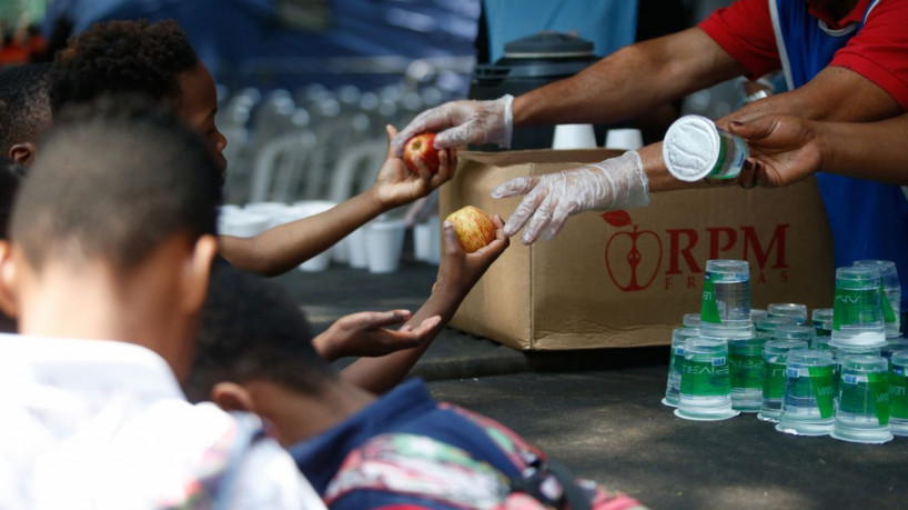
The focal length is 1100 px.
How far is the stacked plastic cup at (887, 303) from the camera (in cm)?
241.5
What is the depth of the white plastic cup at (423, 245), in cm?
447.7
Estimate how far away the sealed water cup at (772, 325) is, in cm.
248.6
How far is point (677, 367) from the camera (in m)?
2.430
